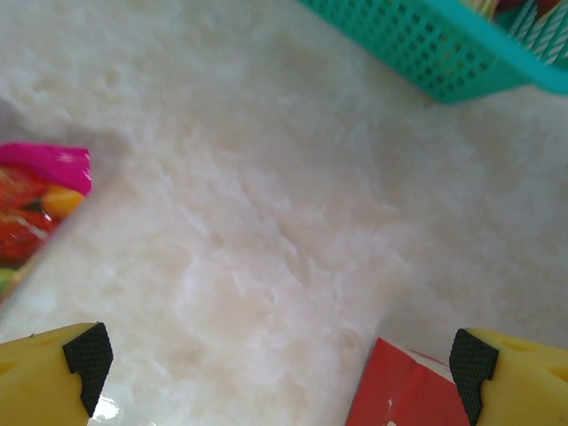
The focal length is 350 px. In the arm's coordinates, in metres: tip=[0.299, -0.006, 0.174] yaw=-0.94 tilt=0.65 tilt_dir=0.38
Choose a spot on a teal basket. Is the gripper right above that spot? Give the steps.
Teal basket: pixel (426, 53)
Spot straight below the gripper: (239, 302)
Gap right in the picture ≈ 0.126 m
Gap up in the picture ≈ 0.176 m
Picture right, in the arm's axes = (cos(yaw), sin(yaw)) = (cos(-0.94), sin(-0.94)) = (0.590, -0.808)
Picture up, in the arm's axes = (-sin(yaw), cos(yaw)) = (0.808, 0.590)
Move = gap right × picture right + gap up × picture up = 0.126 × (0.590, -0.808) + 0.176 × (0.808, 0.590) = (0.217, 0.002) m
Target = tip + move = (0.299, -0.006) + (0.217, 0.002) = (0.516, -0.004) m
Distance to move = √(0.217² + 0.002²) = 0.217 m
Lined up (within 0.02 m)? 0.217 ≥ 0.02, so no
